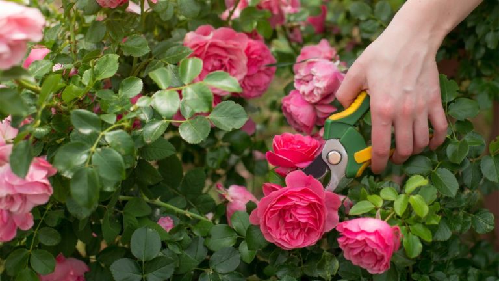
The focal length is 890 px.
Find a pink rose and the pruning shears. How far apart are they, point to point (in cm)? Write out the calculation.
Pink rose: at (297, 213), depth ≈ 94.5 cm
Pruning shears: at (344, 146), depth ≈ 98.2 cm
Offset across the image ≈ 8.9 cm
Depth offset = 98.2 − 94.5 = 3.7 cm
Distance = √(offset across the image² + depth offset²) = √(8.9² + 3.7²) = 9.6 cm
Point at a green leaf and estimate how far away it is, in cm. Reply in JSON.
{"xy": [108, 168], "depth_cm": 85.0}
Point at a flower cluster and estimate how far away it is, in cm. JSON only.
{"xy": [313, 87], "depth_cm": 109.0}
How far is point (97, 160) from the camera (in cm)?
84.9
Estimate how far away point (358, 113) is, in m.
0.988
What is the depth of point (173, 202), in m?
1.073
